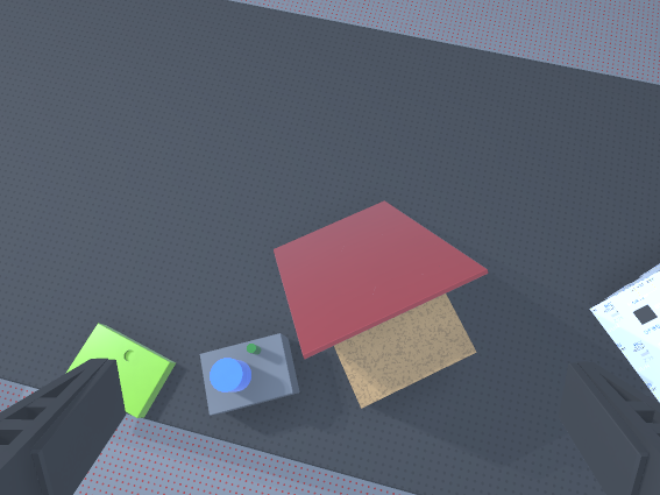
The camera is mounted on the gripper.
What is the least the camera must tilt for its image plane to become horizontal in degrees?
Approx. 17 deg.
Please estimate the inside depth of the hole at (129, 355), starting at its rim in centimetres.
Approx. 0.4 cm.
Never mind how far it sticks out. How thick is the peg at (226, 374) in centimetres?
Approx. 3.1 cm.
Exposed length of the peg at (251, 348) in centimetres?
Approx. 2.5 cm.
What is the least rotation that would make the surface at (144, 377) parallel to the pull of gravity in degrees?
Approx. 90 deg.
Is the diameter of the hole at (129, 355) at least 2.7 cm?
No.
